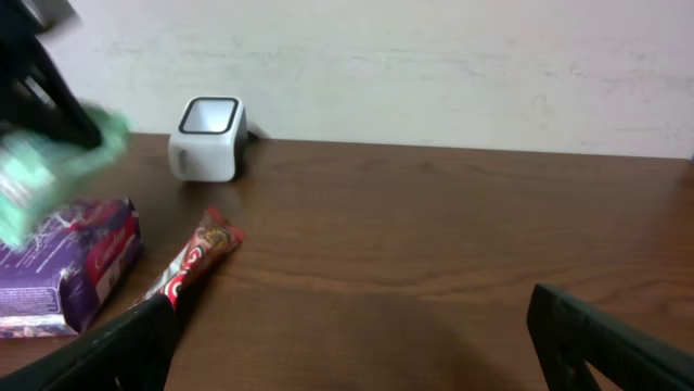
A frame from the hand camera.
**I want to know the distance between the gripper fingertips and the pale green packet located at (47, 167). Use inches. No need to be exact.**
10

**Estimate how much forward motion is left before the fingertips draw level with the purple foil packet located at (61, 275). Use inches. No need to be exact.**
5

**Does the purple foil packet located at (61, 275) appear on the right-hand side relative to the gripper? Yes or no?**
No

